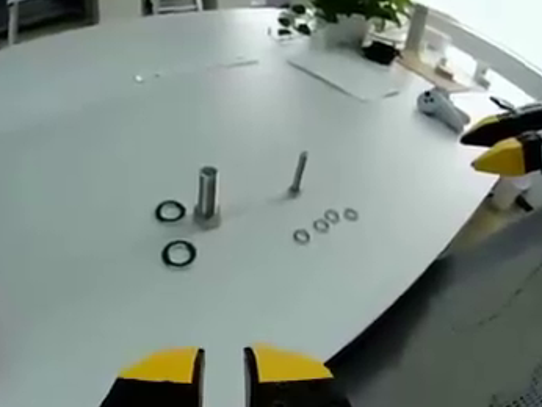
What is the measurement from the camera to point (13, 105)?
489mm

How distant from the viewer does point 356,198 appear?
1.449 feet

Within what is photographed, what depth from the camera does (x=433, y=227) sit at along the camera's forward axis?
1.407 feet

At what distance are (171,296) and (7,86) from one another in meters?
0.67

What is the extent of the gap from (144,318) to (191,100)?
0.41 metres

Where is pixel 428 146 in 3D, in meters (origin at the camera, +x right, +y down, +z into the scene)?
(0.318, -0.111, 0.604)

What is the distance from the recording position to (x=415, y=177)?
20.06 inches

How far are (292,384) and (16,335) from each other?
0.28m

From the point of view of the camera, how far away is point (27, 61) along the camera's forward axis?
2.158ft

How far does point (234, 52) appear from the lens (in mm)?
793

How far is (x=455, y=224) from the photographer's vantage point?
17.39 inches

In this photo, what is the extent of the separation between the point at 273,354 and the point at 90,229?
303mm

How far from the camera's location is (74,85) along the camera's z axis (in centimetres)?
56.7

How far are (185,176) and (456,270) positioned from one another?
367mm

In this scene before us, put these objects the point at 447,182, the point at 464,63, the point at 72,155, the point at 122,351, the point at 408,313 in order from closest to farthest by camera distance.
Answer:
1. the point at 122,351
2. the point at 408,313
3. the point at 72,155
4. the point at 447,182
5. the point at 464,63

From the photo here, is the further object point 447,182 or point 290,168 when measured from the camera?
point 447,182

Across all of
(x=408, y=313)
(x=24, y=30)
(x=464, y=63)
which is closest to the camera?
(x=408, y=313)

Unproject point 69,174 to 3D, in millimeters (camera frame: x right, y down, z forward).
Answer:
(-265, -39, 380)

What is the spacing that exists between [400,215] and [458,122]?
16.28 inches

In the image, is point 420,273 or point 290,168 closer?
point 420,273

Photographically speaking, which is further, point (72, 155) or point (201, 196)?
point (72, 155)

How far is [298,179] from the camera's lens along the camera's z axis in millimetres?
409

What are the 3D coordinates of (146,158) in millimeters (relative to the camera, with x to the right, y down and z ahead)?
(-170, -62, 429)
